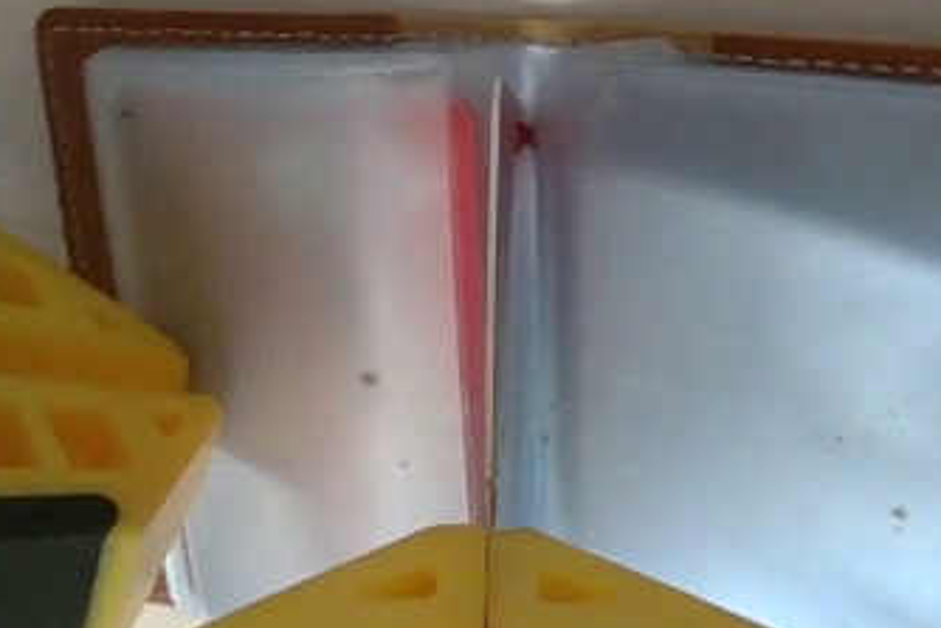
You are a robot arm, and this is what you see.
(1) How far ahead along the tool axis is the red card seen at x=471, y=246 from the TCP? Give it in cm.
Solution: about 5.7cm
